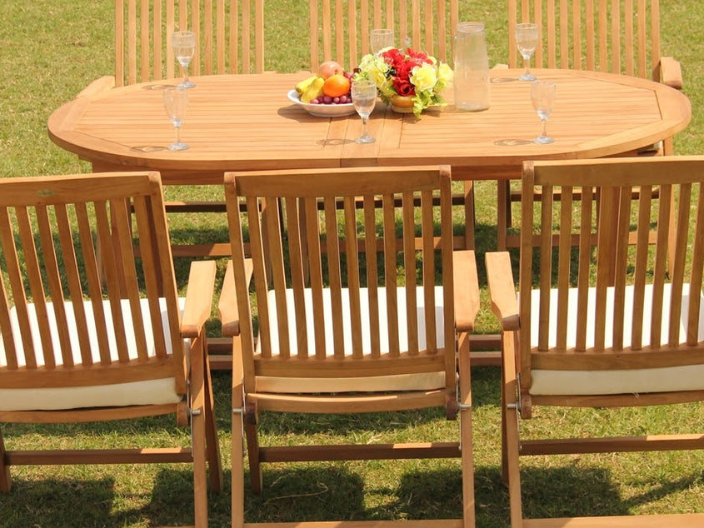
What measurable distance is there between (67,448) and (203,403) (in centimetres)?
99

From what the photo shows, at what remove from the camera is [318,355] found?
145 inches

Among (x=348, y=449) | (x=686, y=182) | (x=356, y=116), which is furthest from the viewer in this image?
(x=356, y=116)

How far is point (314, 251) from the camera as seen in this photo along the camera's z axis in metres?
3.61

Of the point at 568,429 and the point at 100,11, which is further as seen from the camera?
the point at 100,11

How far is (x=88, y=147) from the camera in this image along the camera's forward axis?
4.75 metres

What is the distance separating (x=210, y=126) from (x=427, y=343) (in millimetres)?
1659

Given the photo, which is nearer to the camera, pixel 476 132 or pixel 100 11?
pixel 476 132

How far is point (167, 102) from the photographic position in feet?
15.2

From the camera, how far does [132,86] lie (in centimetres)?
564

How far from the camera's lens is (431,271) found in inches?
165

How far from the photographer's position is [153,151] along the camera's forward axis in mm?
4655

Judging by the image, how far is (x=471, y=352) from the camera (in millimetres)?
5134

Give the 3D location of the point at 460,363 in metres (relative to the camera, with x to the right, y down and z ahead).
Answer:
(0.31, 0.28, 3.81)

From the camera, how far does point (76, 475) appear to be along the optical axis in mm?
4495

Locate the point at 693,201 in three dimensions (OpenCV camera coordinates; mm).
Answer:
(1824, -336, 7079)

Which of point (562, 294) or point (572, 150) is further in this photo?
point (572, 150)

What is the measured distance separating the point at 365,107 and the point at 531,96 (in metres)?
0.76

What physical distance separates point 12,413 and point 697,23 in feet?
22.4

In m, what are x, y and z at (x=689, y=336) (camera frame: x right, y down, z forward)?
(0.93, 0.20, 3.65)

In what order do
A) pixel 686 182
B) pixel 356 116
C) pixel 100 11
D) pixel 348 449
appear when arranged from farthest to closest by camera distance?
pixel 100 11
pixel 356 116
pixel 348 449
pixel 686 182

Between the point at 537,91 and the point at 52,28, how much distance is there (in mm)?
6188

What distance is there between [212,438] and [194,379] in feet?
1.44
